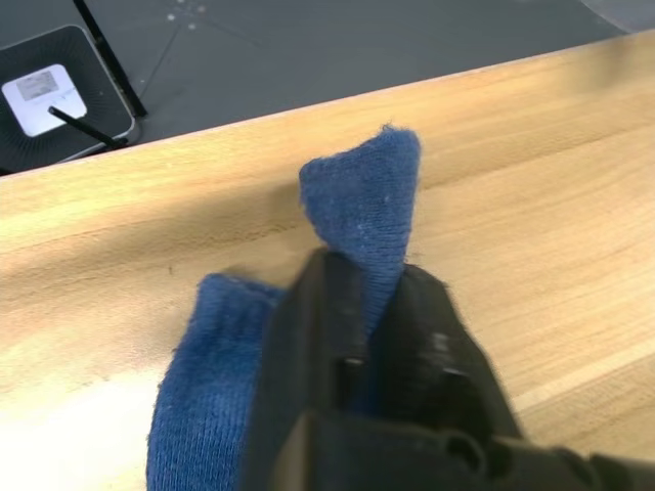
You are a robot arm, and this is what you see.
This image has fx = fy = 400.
**How far apart, point to point, are the point at (437,343) and the point at (148,469)?
(A) 6.3 cm
(B) 3.9 cm**
A

**how far the point at (543,70) from the point at (44,73)
(A) 96.9 cm
(B) 518.8 cm
(C) 296.6 cm
(D) 169.6 cm**
A

**What is the distance between the camera and the point at (437,343)?
(A) 6.7 cm
(B) 4.0 cm**
A

**distance from camera to the point at (25,316)?
(A) 2.0 cm
(B) 6.1 cm
(C) 10.6 cm
(D) 3.5 cm**
C

**What depth does the camera see the point at (596,157) at?
(A) 13.5 cm
(B) 22.4 cm
(C) 37.1 cm**
A

**how far away is the point at (44,73) from the camera in this shot
(A) 37.2 cm
(B) 80.8 cm**
B

**Find the distance between the point at (543,70) and the camera.
(A) 20.8 cm
(B) 14.2 cm**
B

**the point at (148,469) vs the point at (98,336), which is further away
(A) the point at (148,469)
(B) the point at (98,336)**
B

